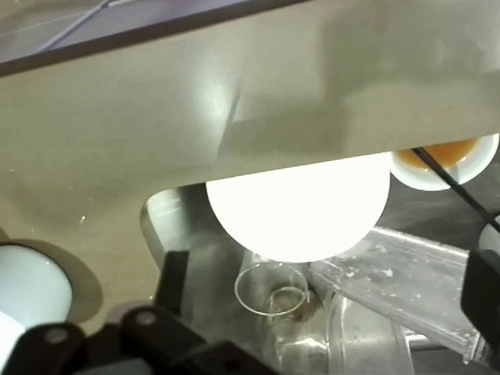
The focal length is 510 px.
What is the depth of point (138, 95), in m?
0.297
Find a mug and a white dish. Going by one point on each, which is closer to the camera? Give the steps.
Mug: at (8, 294), depth ≈ 33.6 cm
White dish: at (296, 212), depth ≈ 46.5 cm
Depths: 33.6 < 46.5
Closer to the camera: mug
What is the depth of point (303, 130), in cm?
29.7
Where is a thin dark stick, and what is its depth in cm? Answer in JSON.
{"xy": [476, 207], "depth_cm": 44.9}
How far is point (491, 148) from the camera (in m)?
0.421
